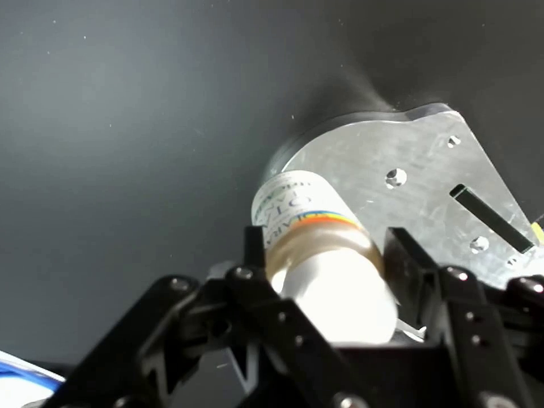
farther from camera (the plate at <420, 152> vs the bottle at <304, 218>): plate
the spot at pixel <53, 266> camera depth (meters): 0.361
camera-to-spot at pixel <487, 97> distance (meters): 0.305
